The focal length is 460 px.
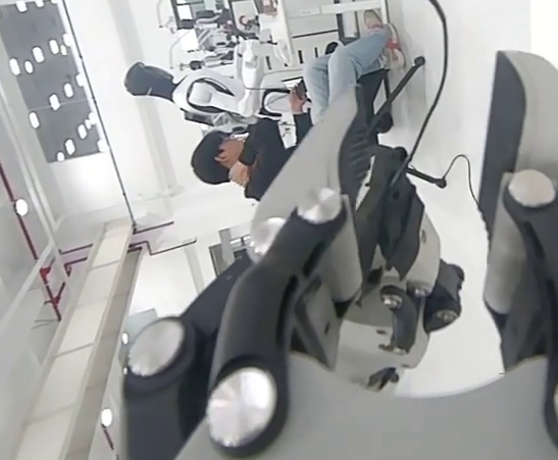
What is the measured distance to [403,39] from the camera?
2393mm

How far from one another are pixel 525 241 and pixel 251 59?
2.614 meters

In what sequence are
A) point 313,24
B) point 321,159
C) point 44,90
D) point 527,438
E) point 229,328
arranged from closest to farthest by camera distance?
point 527,438, point 229,328, point 321,159, point 313,24, point 44,90

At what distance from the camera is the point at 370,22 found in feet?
8.608

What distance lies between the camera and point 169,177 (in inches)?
296.07

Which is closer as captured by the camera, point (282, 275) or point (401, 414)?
point (401, 414)

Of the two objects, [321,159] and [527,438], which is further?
[321,159]

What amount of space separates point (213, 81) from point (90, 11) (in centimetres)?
477.7

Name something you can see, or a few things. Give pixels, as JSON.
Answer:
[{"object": "zip tie", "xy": [445, 52]}]

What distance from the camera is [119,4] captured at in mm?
6363

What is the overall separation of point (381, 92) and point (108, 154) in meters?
5.673

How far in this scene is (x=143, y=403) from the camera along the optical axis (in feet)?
0.267

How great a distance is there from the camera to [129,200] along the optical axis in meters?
7.775

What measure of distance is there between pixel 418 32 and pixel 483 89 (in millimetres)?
651

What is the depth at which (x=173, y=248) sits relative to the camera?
803.2 centimetres

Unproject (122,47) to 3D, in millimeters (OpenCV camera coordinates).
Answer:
(-2119, -2517, 6647)

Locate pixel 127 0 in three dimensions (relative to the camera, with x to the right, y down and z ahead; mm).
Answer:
(-2066, -3086, 6358)

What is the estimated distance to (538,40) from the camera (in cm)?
36.1
